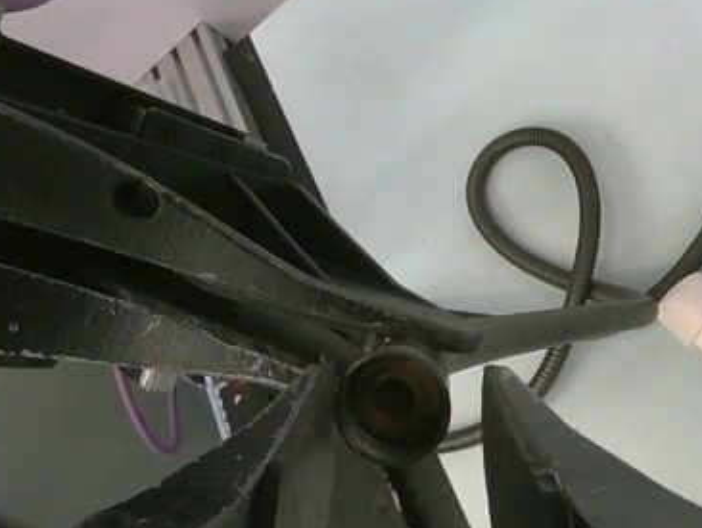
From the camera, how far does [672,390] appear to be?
1.443 feet

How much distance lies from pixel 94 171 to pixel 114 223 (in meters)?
0.01

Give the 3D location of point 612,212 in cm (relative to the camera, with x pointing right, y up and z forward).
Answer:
(17.6, 3.5, 49.2)

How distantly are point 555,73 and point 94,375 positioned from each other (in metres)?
0.50

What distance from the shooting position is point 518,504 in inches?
3.06

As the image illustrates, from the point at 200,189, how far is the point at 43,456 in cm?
64.2

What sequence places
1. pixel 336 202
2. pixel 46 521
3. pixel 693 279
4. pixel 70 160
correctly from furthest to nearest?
pixel 46 521, pixel 336 202, pixel 693 279, pixel 70 160

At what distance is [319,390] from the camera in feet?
0.40

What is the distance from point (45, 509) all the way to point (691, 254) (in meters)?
0.62

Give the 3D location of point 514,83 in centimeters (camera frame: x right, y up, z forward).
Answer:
(12.4, 13.6, 56.1)

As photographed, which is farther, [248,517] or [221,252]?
[221,252]

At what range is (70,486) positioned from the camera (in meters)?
0.71

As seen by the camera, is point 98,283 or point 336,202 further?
point 336,202

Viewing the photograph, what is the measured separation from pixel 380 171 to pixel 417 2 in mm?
151

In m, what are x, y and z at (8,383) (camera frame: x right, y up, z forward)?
(-0.355, -0.124, 0.806)

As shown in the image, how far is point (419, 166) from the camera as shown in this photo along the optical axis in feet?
1.94

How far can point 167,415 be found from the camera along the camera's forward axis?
66.6 cm

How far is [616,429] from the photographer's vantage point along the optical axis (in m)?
0.45

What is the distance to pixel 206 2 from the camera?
77.0 centimetres

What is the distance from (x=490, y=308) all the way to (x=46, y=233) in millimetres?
397

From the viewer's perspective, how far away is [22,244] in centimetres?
16.0

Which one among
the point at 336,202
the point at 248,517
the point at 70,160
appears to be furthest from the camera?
the point at 336,202
